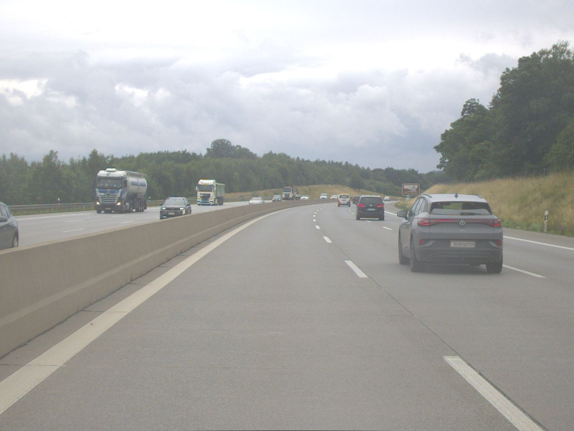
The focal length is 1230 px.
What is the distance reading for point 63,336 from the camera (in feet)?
43.0

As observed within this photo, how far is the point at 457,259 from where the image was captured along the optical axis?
22.9 meters

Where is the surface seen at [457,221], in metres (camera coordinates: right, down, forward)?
(3.16, 0.10, 22.84)

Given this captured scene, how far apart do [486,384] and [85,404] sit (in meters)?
3.32

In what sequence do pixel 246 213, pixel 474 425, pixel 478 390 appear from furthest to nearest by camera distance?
pixel 246 213 → pixel 478 390 → pixel 474 425

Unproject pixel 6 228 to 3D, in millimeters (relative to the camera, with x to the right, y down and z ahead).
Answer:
(-7434, 343, 32525)

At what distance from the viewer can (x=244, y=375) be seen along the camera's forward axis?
10.5 metres

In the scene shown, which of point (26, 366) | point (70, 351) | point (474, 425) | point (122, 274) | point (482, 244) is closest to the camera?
point (474, 425)

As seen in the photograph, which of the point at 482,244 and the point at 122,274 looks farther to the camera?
the point at 482,244

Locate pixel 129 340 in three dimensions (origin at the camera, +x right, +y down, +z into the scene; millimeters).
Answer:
(-1650, 1295, 12853)

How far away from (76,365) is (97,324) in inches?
131

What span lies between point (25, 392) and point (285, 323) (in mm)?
5691

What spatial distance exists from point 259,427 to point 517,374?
331 cm

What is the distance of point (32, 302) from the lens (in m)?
12.7

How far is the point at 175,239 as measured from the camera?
28.3 m

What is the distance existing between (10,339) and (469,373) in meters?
4.16

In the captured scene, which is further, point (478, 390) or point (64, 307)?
point (64, 307)

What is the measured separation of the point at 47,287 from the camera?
13583mm

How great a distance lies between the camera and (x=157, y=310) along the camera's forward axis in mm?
16212

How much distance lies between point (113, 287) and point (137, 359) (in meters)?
6.56

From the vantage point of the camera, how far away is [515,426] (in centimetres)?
832

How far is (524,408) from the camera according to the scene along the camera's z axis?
30.0ft

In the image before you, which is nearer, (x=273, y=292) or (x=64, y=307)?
(x=64, y=307)
